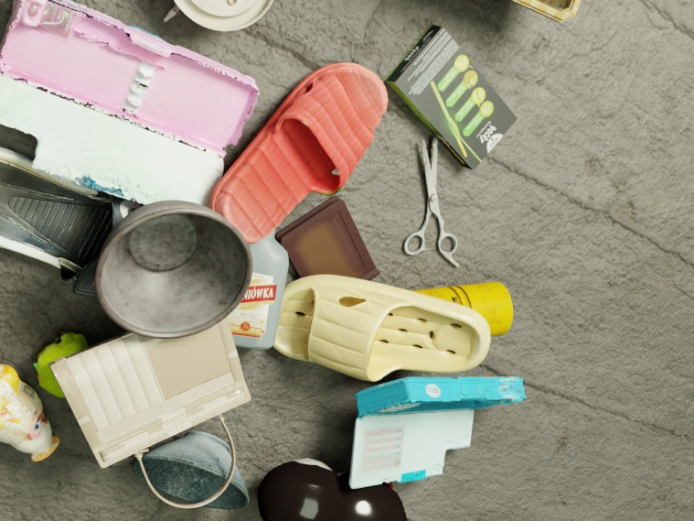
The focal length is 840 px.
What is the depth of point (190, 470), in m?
0.936
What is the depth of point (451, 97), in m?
0.941
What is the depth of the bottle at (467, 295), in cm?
103.2
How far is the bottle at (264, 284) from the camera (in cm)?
91.5
